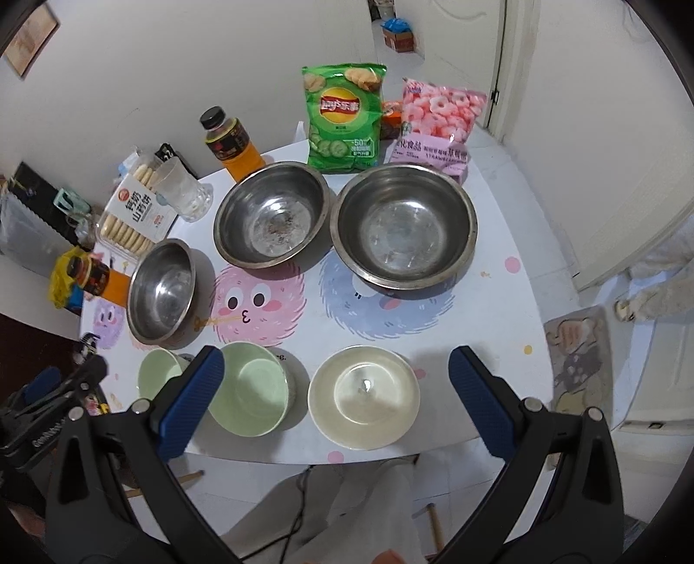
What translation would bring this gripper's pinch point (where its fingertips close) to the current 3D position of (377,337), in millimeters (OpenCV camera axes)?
(52, 45, 195)

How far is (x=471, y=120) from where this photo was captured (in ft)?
1.039

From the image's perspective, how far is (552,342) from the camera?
2.771 feet

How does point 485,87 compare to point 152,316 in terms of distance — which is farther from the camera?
point 485,87

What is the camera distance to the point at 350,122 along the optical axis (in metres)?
0.355

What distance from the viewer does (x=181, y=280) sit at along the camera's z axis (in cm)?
39.8

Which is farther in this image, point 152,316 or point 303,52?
point 303,52

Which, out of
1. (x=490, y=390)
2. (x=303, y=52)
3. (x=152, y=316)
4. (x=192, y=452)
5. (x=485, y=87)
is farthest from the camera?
(x=485, y=87)

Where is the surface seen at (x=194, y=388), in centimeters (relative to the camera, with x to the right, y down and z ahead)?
(-4.9, 4.1, 7.8)

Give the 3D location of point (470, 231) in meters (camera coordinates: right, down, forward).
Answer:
(0.168, -0.051, 0.298)

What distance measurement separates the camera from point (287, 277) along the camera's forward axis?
1.217 ft

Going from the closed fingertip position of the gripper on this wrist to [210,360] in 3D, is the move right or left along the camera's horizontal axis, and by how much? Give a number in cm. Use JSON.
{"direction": "left", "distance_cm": 5.0}

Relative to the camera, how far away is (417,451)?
0.267 m

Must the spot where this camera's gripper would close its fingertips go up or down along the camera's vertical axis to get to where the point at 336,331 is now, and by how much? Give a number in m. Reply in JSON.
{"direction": "down", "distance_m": 0.039}

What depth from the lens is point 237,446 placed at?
0.987ft

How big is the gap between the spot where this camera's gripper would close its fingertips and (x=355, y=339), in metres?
0.206

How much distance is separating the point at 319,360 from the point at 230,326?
5.49 inches

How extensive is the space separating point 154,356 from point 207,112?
1.276 feet

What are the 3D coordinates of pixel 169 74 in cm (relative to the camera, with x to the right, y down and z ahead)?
(-62.2, -74.5, 64.4)

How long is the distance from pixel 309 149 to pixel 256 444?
17.89 inches

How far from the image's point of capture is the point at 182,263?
40.5 centimetres

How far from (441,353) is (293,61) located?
1031 millimetres

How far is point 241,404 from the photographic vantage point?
0.321 metres

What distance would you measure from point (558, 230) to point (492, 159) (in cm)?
53.8

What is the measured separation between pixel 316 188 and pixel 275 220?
3.40 inches

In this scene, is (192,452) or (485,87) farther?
(485,87)

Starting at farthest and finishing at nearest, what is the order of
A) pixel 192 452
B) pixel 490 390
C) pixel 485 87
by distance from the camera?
pixel 485 87, pixel 192 452, pixel 490 390
